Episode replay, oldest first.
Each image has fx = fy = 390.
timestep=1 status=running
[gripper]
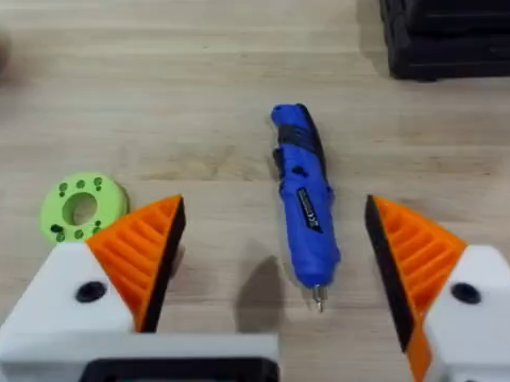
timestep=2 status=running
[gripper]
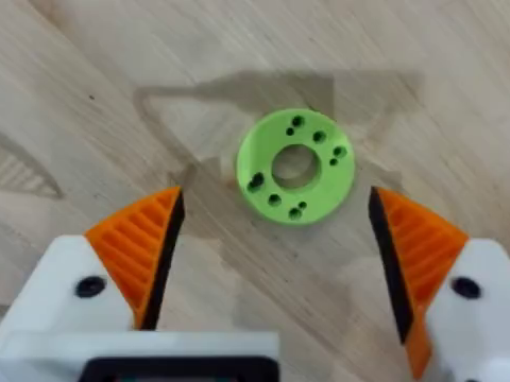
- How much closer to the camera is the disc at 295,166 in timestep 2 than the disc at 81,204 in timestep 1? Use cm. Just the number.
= 14.2
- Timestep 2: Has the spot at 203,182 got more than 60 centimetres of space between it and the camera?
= Nope
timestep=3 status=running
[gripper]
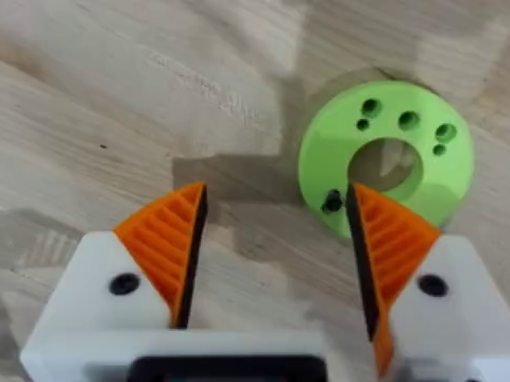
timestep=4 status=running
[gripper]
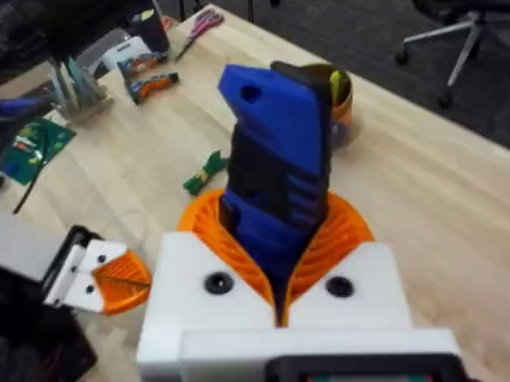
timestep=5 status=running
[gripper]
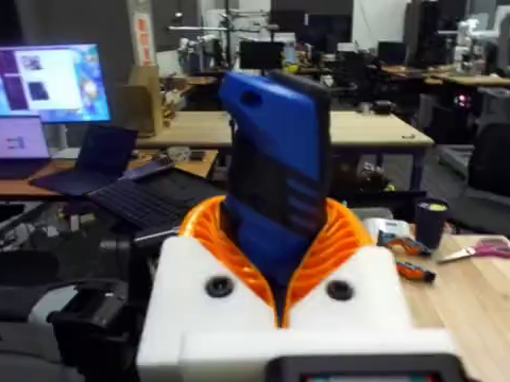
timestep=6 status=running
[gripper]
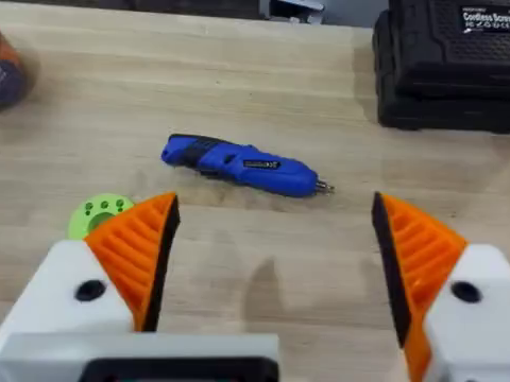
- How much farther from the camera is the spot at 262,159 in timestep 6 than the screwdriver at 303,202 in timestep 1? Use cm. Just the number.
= 10.3
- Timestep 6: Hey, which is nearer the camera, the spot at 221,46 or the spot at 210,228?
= spot at 210,228
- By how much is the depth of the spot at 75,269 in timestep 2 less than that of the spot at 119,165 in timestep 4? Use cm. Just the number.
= 70.3
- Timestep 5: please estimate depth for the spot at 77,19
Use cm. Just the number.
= 271.8
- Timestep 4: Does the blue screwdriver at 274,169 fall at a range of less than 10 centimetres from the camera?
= Nope
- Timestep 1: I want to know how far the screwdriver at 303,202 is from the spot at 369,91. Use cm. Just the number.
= 18.5
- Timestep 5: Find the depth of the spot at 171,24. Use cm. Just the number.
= 487.7
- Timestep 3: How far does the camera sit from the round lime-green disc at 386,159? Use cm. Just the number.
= 21.2
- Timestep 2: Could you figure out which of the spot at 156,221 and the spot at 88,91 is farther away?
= spot at 88,91
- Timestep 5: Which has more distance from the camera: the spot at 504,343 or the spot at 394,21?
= spot at 394,21
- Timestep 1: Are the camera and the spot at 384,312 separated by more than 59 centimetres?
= Nope
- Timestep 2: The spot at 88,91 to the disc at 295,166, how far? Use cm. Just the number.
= 16.3
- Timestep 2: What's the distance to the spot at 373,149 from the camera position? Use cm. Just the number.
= 30.6
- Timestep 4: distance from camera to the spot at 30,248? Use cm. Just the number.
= 45.8
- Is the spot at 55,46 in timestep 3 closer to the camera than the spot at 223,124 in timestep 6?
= Yep
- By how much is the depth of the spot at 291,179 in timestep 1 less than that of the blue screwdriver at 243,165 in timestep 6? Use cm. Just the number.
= 8.9
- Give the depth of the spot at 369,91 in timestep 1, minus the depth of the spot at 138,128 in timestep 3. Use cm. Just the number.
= 24.9
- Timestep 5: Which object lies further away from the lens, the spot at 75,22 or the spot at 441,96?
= spot at 441,96
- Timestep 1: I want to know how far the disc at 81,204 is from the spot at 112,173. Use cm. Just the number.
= 4.9
